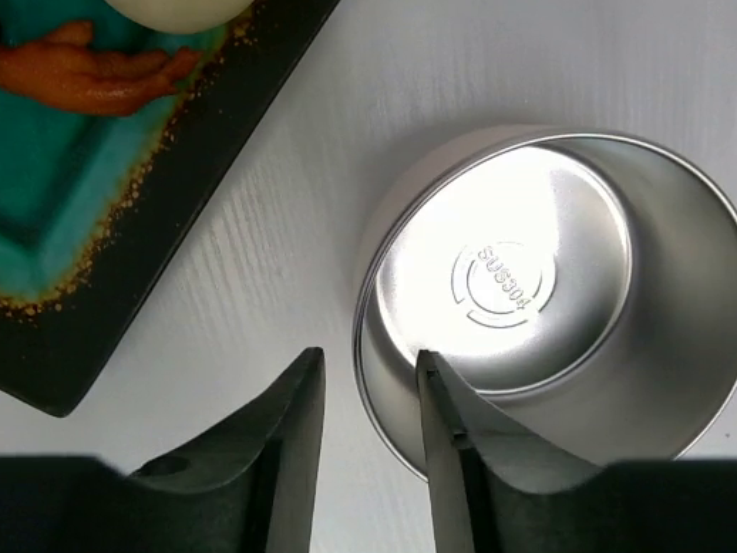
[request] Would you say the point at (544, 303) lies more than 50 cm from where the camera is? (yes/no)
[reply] no
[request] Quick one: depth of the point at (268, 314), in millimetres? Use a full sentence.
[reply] The range from the camera to the point at (268, 314) is 215 mm.
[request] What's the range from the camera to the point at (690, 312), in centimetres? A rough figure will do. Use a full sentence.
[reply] The estimated depth of the point at (690, 312) from the camera is 18 cm.
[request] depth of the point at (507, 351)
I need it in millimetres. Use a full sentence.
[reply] Seen from the camera, the point at (507, 351) lies at a depth of 219 mm.
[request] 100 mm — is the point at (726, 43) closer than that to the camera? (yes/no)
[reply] no
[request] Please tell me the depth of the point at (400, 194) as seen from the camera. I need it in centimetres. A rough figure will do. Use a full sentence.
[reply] The point at (400, 194) appears at a camera distance of 18 cm.
